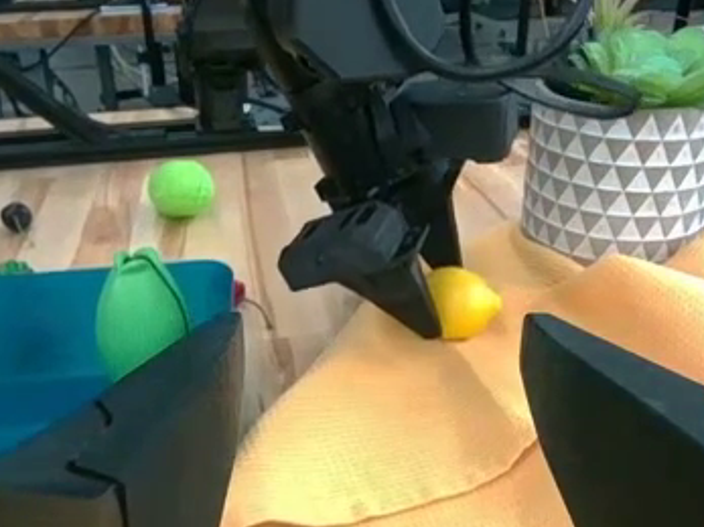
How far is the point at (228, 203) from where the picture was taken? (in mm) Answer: 590 millimetres
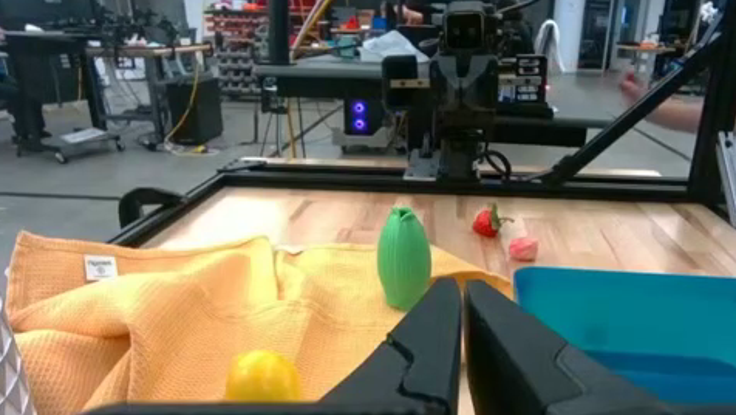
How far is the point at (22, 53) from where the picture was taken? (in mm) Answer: 3636 millimetres
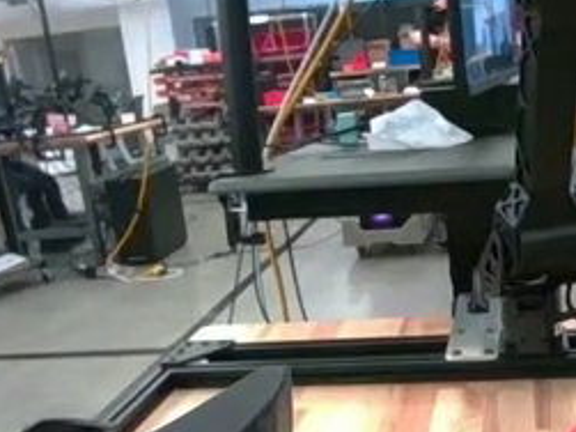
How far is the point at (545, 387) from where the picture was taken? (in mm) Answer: 650 millimetres
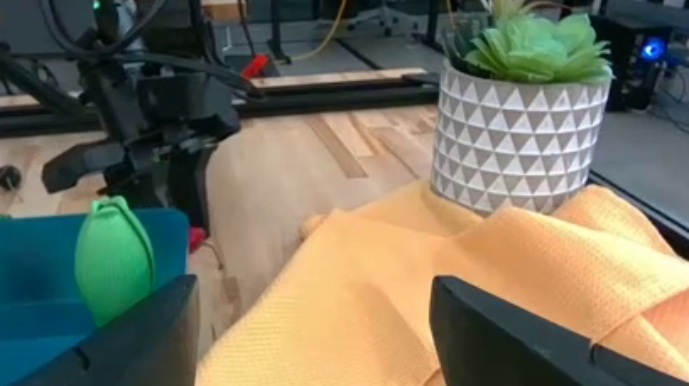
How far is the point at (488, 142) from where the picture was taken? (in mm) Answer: 449 millimetres
